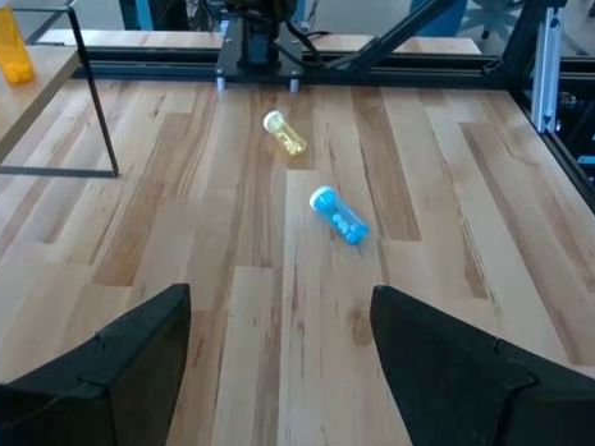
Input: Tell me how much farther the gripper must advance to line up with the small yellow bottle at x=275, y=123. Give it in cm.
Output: about 43.1 cm
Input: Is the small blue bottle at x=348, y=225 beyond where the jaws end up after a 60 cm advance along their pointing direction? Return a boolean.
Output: false
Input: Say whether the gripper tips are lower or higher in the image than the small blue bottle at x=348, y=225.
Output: lower
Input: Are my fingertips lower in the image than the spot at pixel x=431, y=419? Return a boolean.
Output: false
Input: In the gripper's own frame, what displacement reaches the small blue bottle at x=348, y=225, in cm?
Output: right: 8.3 cm / down: 7.3 cm / forward: 28.2 cm
